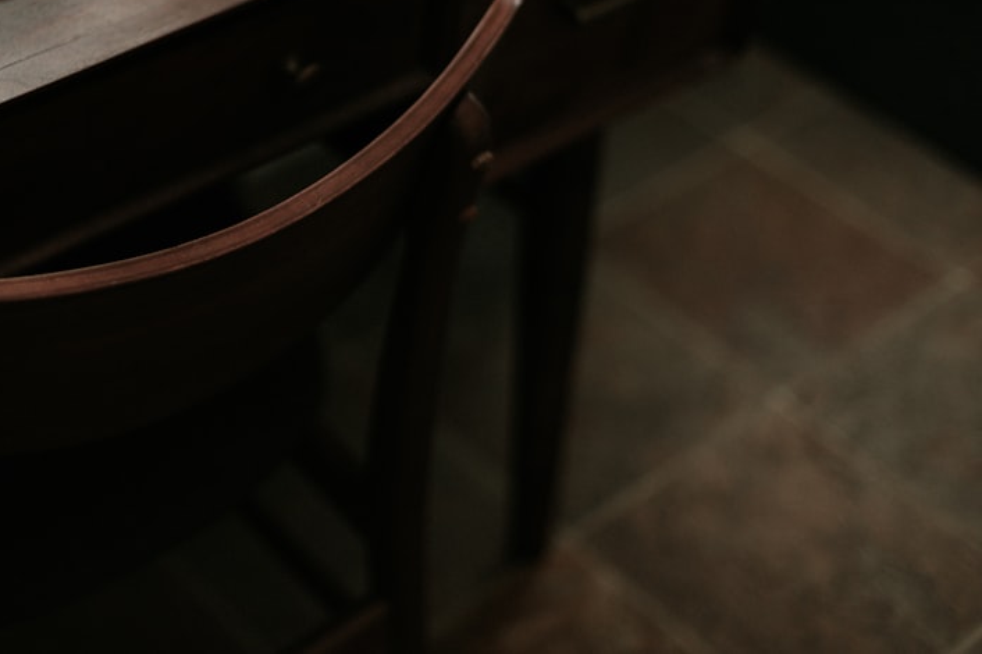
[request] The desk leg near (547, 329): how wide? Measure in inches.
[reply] About 1.7 inches, judging by the image.
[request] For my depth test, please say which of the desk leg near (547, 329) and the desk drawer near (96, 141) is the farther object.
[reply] Probably the desk leg.
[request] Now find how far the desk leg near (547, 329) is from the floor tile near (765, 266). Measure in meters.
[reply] Just about 0.532 meters.
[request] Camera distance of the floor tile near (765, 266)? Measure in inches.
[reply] 92.9 inches.
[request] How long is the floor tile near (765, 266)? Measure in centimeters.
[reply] Somewhere around 28.6 centimeters.
